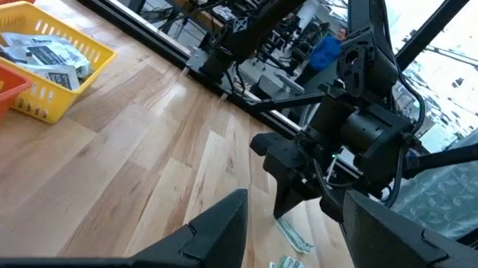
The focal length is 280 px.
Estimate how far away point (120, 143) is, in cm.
35.8
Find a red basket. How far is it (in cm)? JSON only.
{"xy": [10, 83], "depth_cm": 25.2}
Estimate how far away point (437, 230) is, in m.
2.10
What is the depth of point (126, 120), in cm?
40.0
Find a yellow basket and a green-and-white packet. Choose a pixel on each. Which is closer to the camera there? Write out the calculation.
Yellow basket: at (47, 100), depth ≈ 28.7 cm
Green-and-white packet: at (303, 247), depth ≈ 44.1 cm
Comparison: 28.7 < 44.1
Answer: yellow basket
